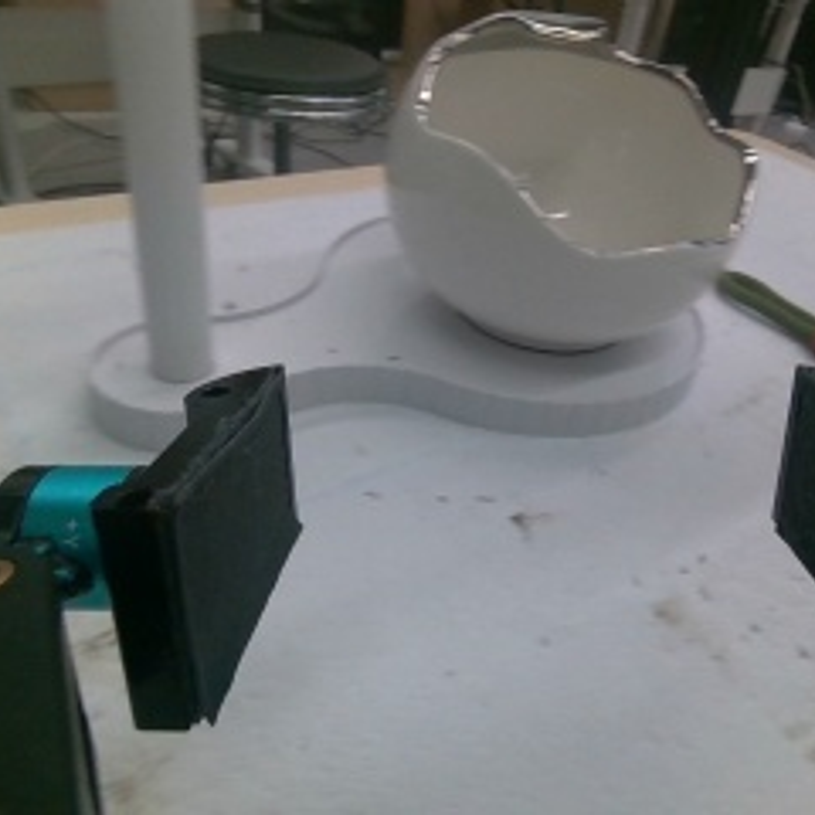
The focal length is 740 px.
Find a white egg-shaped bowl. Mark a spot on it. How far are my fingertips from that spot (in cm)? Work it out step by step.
Where the fingertips would meet: at (535, 456), depth ≈ 11.4 cm
White egg-shaped bowl: at (568, 174), depth ≈ 33.1 cm
Forward = object depth - fingertip depth = 33.1 - 11.4 = 21.7 cm
Right of the fingertips ≈ 3.3 cm
Down from the fingertips ≈ -11.2 cm
Straight-line distance = sqrt(forward^2 + right^2 + down^2) = sqrt(21.7^2 + 3.3^2 + (-11.2)^2) = 24.6 cm
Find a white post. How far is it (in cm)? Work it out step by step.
Pixel: (154, 59)
Edges: (131, 193), (199, 189)
Apparent span = sqrt((199 - 131)^2 + (193 - 189)^2) = 68 px
Actual span ≈ 1.9 cm
Distance from the camera = focal length * actual span / apparent span = 740 * 1.9 / 68 = 20.7 cm
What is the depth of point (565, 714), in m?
0.182
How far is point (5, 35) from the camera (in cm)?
154.8
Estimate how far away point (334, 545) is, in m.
0.213
